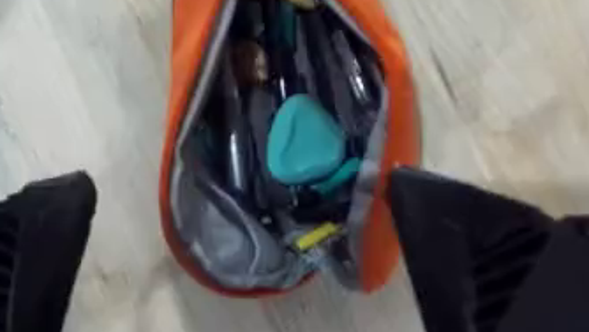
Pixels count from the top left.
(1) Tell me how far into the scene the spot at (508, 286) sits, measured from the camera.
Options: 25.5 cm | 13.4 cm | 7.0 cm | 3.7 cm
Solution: 13.4 cm
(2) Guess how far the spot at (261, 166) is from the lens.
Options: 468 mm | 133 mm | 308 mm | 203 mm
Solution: 308 mm
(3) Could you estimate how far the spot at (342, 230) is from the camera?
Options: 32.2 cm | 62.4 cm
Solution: 32.2 cm
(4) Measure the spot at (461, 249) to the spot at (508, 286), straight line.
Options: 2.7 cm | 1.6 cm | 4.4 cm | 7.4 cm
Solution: 1.6 cm
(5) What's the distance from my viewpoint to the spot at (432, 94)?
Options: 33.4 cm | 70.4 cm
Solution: 33.4 cm
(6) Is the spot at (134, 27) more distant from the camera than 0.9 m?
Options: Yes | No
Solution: No
